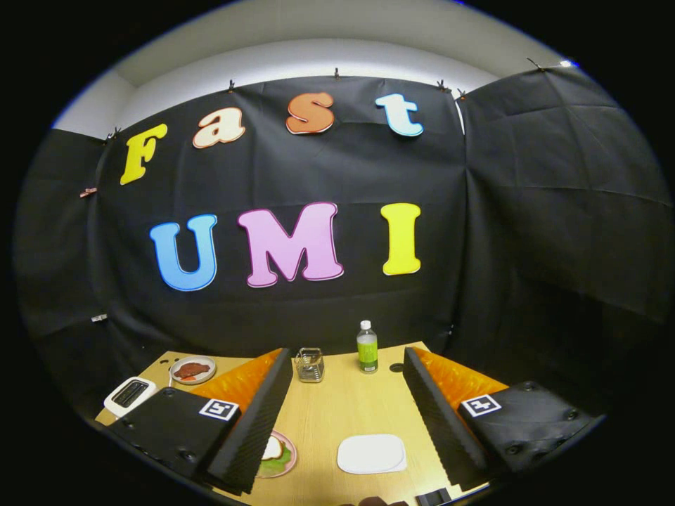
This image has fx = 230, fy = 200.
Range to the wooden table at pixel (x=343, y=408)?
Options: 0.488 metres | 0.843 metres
0.488 metres
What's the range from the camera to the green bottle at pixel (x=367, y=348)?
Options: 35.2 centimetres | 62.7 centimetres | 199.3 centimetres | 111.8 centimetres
62.7 centimetres
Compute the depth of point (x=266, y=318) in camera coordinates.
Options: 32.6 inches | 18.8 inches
32.6 inches
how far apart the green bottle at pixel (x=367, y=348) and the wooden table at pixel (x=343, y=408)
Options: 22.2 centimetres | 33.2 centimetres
22.2 centimetres
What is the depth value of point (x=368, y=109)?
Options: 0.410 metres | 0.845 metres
0.845 metres
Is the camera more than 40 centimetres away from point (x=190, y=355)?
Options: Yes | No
Yes
